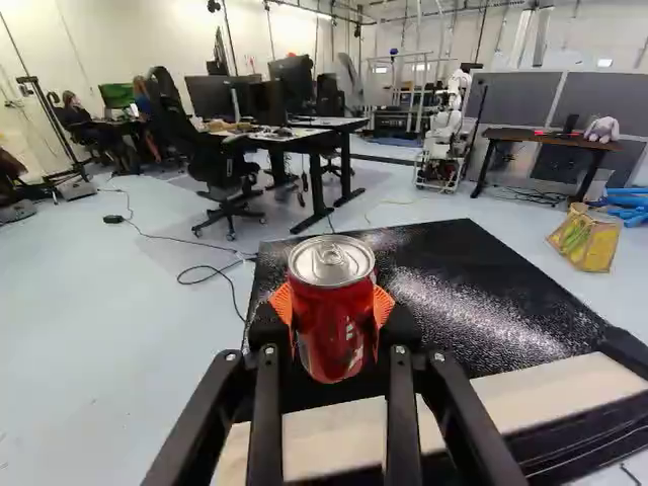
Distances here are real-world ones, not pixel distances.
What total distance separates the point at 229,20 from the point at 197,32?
71.0 cm

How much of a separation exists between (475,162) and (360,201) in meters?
1.595

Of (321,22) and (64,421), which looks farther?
(321,22)

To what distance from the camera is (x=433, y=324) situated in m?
0.316

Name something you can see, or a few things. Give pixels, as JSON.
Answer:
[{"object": "red drink can", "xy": [333, 349]}]

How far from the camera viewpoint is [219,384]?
10.9 centimetres

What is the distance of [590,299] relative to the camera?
140.8 cm

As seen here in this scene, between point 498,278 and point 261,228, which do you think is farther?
point 261,228

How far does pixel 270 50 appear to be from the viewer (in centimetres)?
557.7

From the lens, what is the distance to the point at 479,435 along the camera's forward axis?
88 millimetres

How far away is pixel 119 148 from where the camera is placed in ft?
12.874

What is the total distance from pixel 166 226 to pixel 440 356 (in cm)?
278.0

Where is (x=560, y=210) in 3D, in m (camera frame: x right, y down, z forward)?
(2.288, -0.435, 2.408)

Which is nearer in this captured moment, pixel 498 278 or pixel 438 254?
pixel 498 278

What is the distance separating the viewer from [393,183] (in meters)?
3.170

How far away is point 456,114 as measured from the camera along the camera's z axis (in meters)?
2.395

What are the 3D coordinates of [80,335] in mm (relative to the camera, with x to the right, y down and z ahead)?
(-1366, 445, 1268)

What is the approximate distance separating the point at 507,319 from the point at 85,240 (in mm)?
3090
